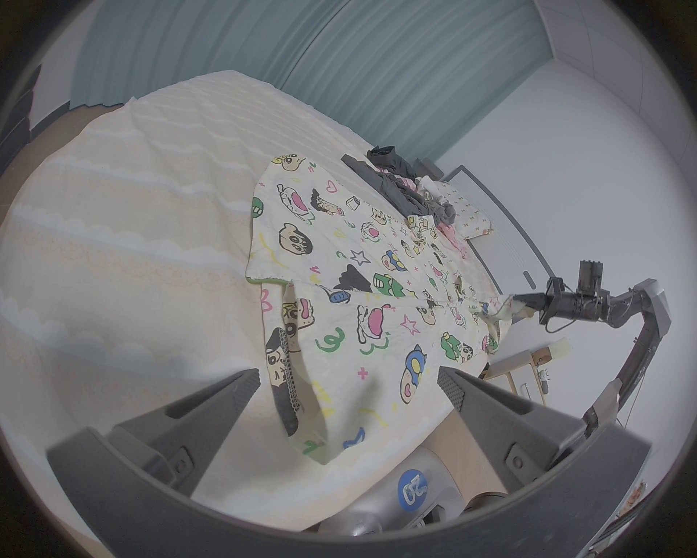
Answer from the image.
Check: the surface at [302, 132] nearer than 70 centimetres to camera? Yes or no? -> Yes
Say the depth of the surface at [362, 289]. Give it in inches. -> 7.7 inches
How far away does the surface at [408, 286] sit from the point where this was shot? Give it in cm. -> 27.8 centimetres
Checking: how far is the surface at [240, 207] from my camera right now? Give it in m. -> 0.165 metres
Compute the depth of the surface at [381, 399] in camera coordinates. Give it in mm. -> 113 millimetres
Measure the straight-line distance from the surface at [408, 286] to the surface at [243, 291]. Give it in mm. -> 227 millimetres
